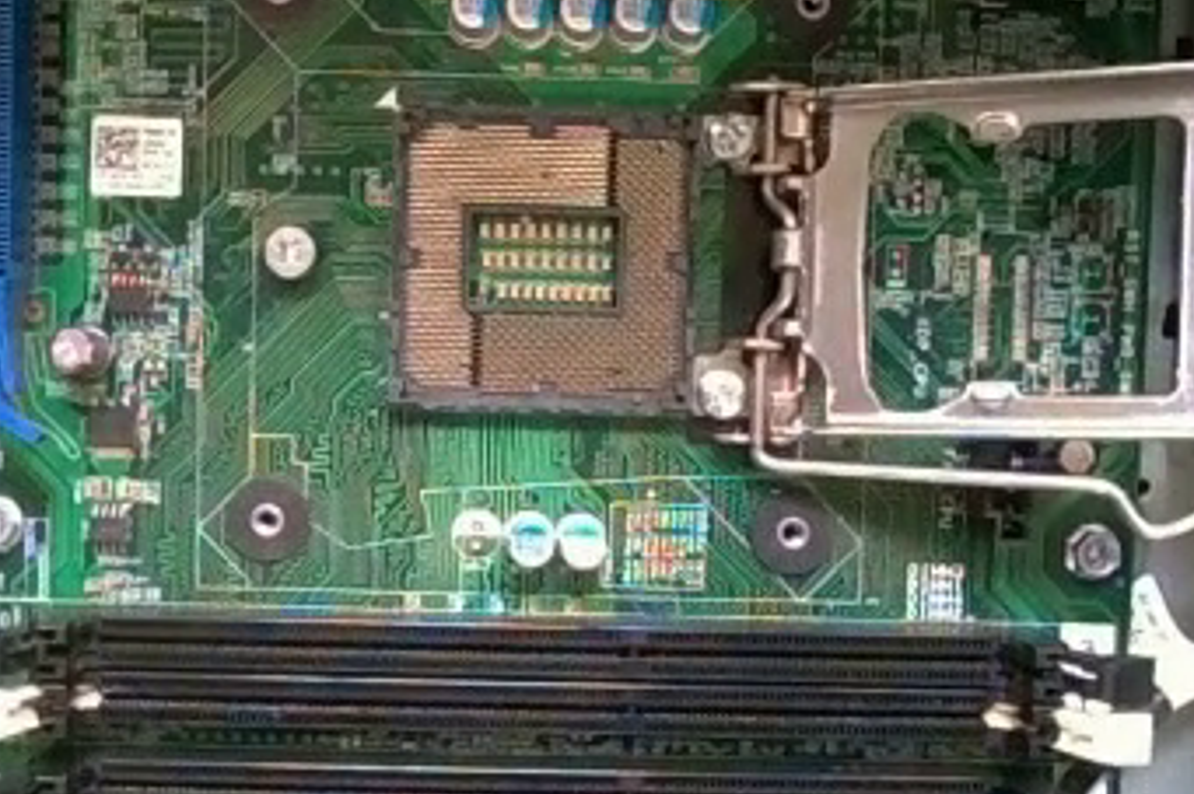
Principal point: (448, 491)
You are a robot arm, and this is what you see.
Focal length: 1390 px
**Question:** in camera coordinates (x right, y down, z forward), what is the position of the open processor socket? use centimetres.
**Answer:** (1.3, -3.3, 19.6)

